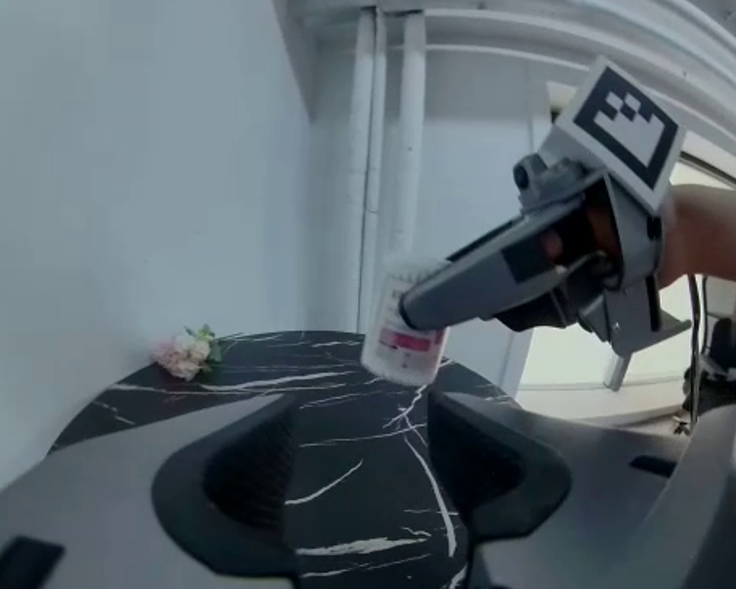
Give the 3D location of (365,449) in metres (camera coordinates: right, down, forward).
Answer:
(-0.004, 0.245, 0.354)

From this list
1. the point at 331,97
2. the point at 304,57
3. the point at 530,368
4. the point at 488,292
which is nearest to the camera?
the point at 488,292

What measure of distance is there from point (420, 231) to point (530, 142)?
701 mm

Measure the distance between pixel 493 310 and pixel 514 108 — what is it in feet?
4.380

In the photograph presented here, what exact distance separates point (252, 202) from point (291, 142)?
38.0cm

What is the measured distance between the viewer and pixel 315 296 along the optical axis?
1269mm

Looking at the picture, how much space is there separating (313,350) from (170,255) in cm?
43.9

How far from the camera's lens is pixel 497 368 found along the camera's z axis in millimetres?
1222

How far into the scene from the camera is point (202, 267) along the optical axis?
0.606 m

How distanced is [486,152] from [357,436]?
3.963 ft

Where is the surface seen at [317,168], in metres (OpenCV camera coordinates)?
(-0.256, -0.628, 1.115)

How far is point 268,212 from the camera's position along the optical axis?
0.874 metres

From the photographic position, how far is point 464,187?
1.020 meters

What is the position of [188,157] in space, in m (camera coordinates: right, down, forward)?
(-0.462, -0.344, 0.485)

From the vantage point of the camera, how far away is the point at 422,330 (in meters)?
0.132

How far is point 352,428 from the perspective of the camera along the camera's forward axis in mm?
397

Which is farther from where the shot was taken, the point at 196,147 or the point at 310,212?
the point at 310,212

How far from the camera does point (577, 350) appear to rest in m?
1.258

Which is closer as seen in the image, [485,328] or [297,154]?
[297,154]

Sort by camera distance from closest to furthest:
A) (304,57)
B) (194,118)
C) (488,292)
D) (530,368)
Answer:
(488,292), (194,118), (304,57), (530,368)

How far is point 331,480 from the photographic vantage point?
0.293 metres

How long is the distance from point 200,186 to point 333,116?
2.715ft
